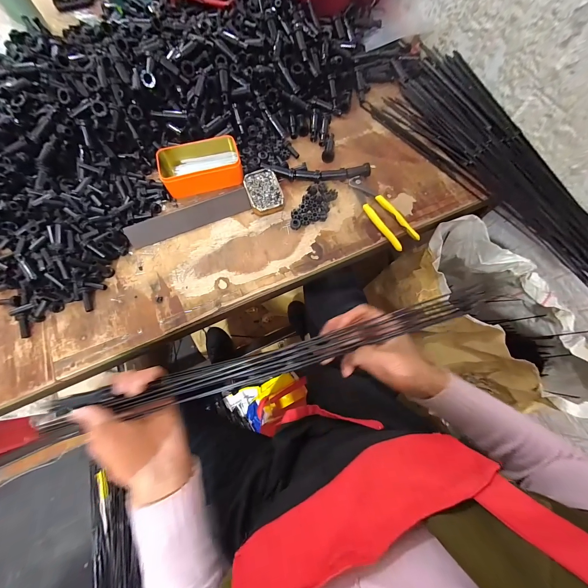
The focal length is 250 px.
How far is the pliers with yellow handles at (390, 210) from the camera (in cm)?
46.7
